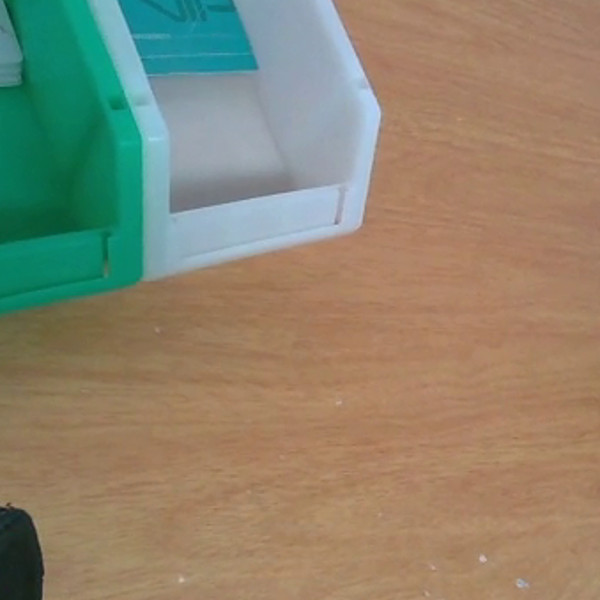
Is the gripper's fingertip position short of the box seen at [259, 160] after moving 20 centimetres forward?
yes
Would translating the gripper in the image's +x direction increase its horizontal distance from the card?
yes
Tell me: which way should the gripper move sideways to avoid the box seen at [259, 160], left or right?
right
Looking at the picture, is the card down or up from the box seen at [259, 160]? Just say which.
up
